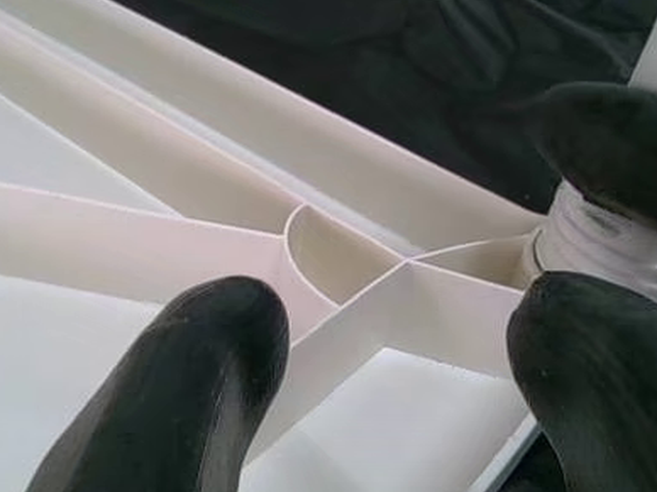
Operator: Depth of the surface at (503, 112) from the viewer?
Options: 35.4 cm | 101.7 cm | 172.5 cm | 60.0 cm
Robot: 35.4 cm
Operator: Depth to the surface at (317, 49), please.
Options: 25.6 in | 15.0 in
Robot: 15.0 in
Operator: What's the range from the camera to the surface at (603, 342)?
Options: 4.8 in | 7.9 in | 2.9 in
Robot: 2.9 in
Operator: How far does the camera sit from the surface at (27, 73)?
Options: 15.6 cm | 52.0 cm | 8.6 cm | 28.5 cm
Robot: 28.5 cm
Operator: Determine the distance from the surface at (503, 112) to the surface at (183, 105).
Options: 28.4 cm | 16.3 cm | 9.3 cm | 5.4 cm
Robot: 16.3 cm
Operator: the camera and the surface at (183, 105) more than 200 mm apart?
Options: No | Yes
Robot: Yes
